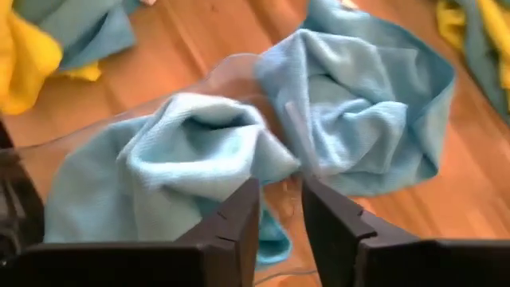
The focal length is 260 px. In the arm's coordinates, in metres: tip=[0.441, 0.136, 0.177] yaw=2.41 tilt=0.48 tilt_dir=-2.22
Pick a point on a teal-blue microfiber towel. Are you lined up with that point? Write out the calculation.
Teal-blue microfiber towel: pixel (351, 71)
Where the gripper would land: (278, 181)
Gap right in the picture: about 0.081 m
Gap up in the picture: about 0.116 m
Picture right, in the arm's axes = (cos(yaw), sin(yaw)) = (cos(2.41), sin(2.41)) = (-0.744, 0.668)
Picture up, in the arm's axes = (-sin(yaw), cos(yaw)) = (-0.668, -0.744)
Move = gap right * picture right + gap up * picture up = 0.081 * (-0.744, 0.668) + 0.116 * (-0.668, -0.744) = (-0.138, -0.032) m
Target = tip + move = (0.441, 0.136) + (-0.138, -0.032) = (0.303, 0.104) m
Distance to move = sqrt((-0.138)^2 + (-0.032)^2) = 0.142 m
Lined up (within 0.02 m)? 0.142 >= 0.02, so no
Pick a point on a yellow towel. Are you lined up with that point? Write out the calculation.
Yellow towel: pixel (30, 51)
Where the gripper would land: (278, 181)
Gap right in the picture: about -0.234 m
Gap up in the picture: about 0.120 m
Picture right, in the arm's axes = (cos(yaw), sin(yaw)) = (cos(2.41), sin(2.41)) = (-0.744, 0.668)
Picture up, in the arm's axes = (-sin(yaw), cos(yaw)) = (-0.668, -0.744)
Move = gap right * picture right + gap up * picture up = -0.234 * (-0.744, 0.668) + 0.120 * (-0.668, -0.744) = (0.094, -0.246) m
Target = tip + move = (0.441, 0.136) + (0.094, -0.246) = (0.535, -0.110) m
Distance to move = sqrt(0.094^2 + (-0.246)^2) = 0.263 m
Lined up (within 0.02 m)? 0.263 >= 0.02, so no
